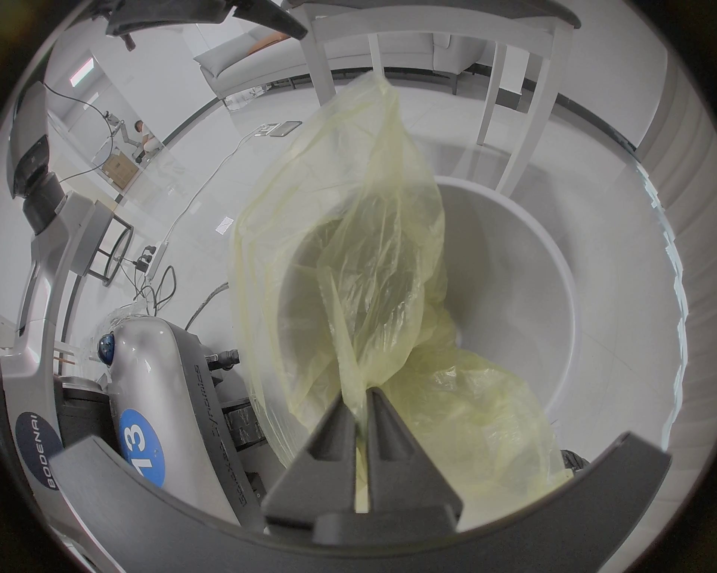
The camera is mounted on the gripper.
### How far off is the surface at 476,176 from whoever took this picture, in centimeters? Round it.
About 45 cm.

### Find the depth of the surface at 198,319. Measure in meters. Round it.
Close to 0.44 m.

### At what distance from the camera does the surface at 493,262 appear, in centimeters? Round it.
Its depth is about 17 cm.

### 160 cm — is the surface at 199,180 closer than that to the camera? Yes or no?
yes

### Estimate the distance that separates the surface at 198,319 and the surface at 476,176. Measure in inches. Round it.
Roughly 35 in in a straight line.

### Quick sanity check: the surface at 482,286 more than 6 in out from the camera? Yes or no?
yes

